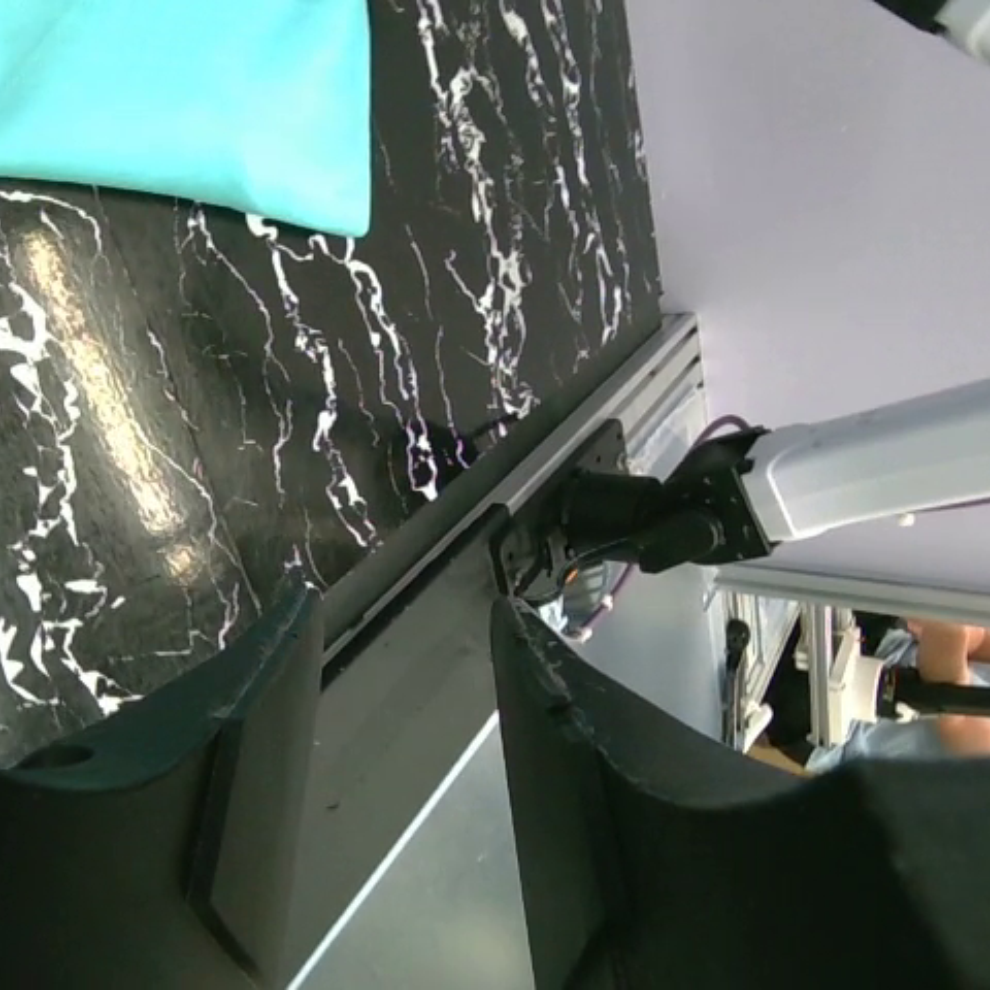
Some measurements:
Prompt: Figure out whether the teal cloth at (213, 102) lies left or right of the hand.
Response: left

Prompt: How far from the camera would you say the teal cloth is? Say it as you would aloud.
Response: thirty centimetres

